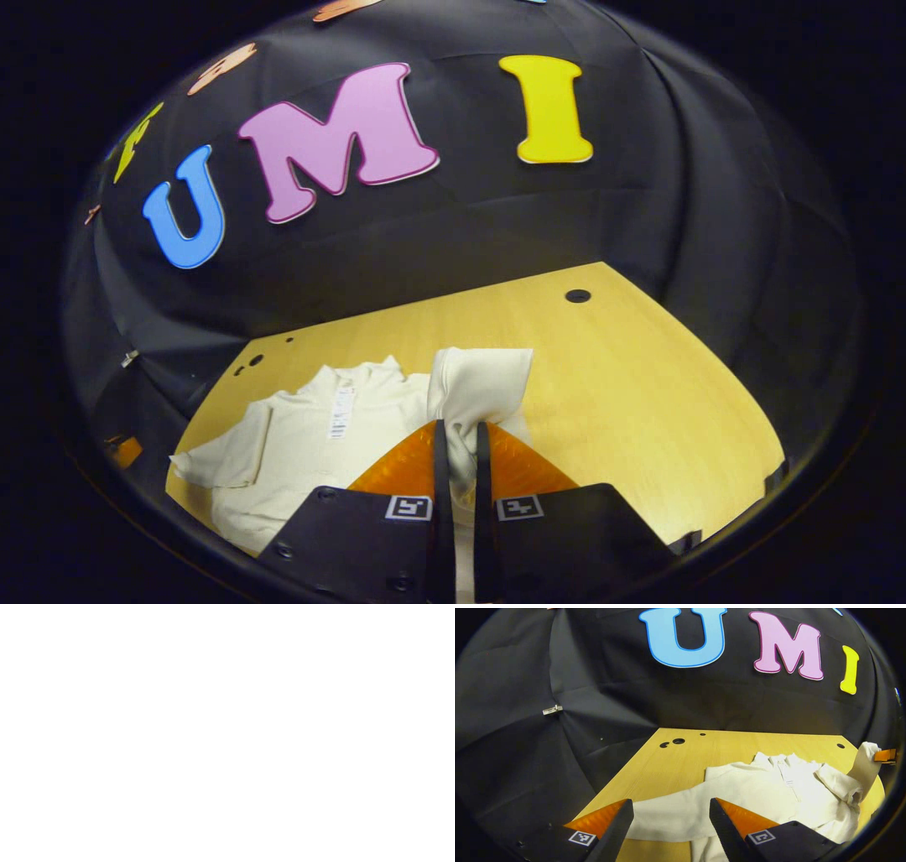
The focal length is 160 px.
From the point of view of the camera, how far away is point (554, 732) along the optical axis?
49.6 cm

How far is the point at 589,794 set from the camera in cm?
62.2

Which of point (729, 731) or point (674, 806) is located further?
point (729, 731)

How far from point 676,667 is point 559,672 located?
0.51 meters

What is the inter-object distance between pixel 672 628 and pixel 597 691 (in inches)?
17.91

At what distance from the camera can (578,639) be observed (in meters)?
0.46

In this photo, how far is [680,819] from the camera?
0.969 ft

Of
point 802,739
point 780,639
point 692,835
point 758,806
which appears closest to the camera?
point 692,835

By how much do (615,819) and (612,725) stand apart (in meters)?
0.65

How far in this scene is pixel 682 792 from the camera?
0.38 metres

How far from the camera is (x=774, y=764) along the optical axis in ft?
1.34

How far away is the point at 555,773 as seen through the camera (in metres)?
0.49

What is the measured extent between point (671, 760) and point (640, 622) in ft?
2.01

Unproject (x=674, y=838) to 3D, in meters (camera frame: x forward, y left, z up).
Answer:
(0.242, 0.007, -0.232)

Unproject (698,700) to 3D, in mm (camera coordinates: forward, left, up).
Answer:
(613, -72, 158)

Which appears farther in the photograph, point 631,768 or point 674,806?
point 631,768

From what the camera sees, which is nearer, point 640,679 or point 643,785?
point 643,785

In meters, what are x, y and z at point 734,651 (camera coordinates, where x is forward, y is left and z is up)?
(0.455, -0.198, 0.334)

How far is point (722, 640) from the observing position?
0.44 metres

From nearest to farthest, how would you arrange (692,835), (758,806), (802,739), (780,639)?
1. (692,835)
2. (758,806)
3. (780,639)
4. (802,739)

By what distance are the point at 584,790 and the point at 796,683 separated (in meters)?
1.08

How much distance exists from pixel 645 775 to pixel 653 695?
37.7 centimetres

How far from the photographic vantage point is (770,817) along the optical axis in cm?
25.4
